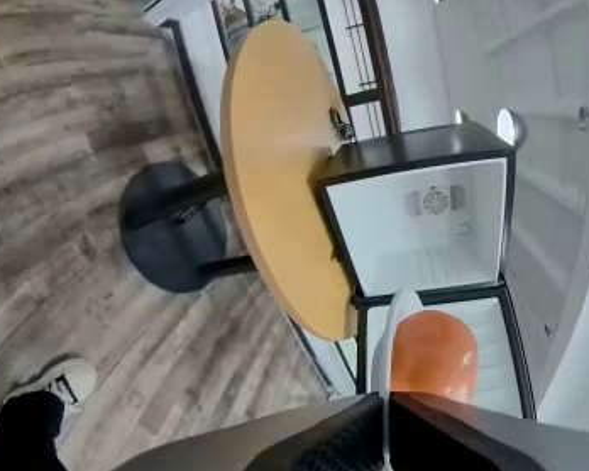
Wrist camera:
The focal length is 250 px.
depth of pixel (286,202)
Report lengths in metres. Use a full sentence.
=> Relative to the camera, pixel (286,202) sits at a depth of 0.521 meters.
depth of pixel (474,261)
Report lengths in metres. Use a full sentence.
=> Relative to the camera, pixel (474,261) sits at a depth of 0.656 meters.
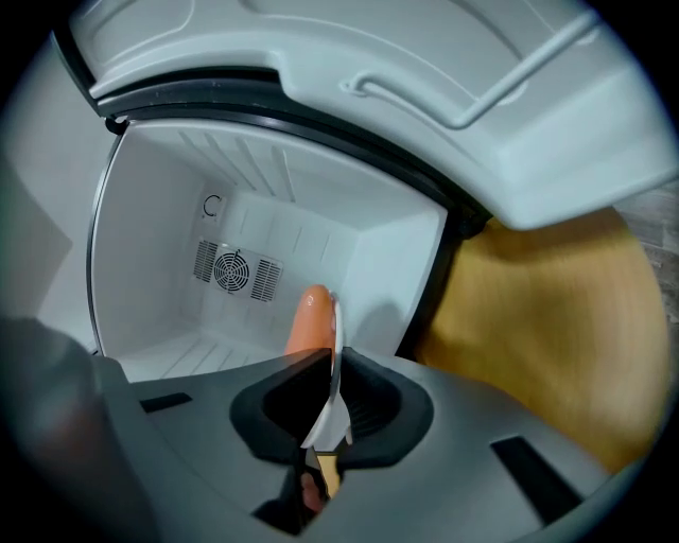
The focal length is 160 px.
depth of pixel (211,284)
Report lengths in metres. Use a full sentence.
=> Relative to the camera, pixel (211,284) sits at a depth of 0.299 meters.
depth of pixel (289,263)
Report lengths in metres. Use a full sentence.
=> Relative to the camera, pixel (289,263) sits at a depth of 0.326 meters.
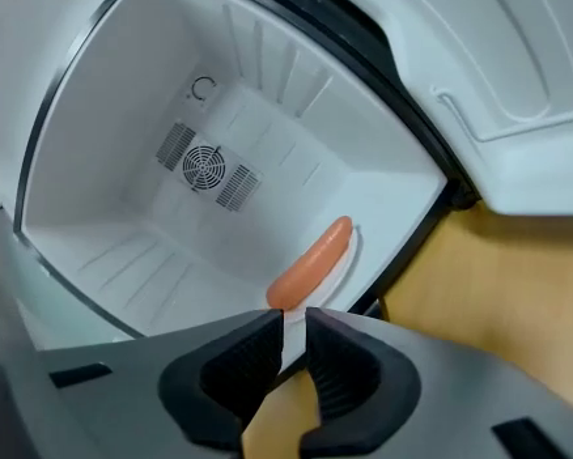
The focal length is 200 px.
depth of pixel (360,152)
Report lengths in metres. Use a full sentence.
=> Relative to the camera, pixel (360,152) sits at a depth of 0.280 meters.
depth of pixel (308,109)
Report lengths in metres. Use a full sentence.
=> Relative to the camera, pixel (308,109) sits at a depth of 0.255 meters.
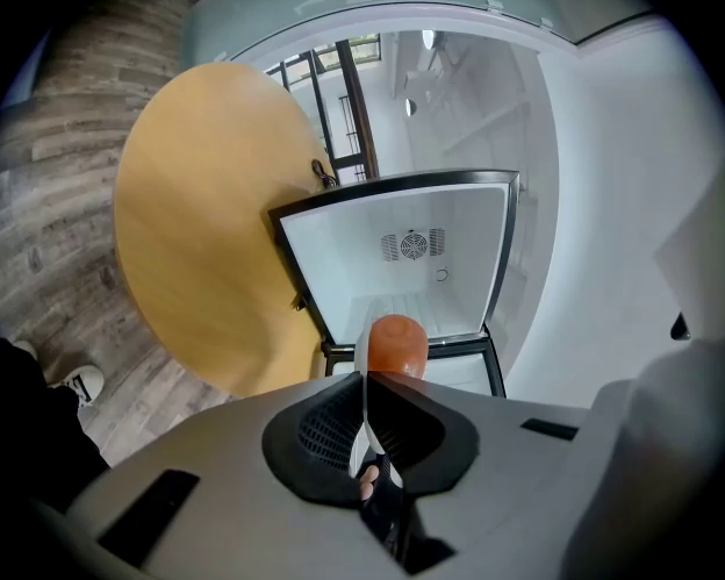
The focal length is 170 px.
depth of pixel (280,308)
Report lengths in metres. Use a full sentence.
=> Relative to the camera, pixel (280,308) sits at a depth of 0.348 meters.
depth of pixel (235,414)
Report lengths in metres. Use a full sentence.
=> Relative to the camera, pixel (235,414) sits at a depth of 0.057 meters.
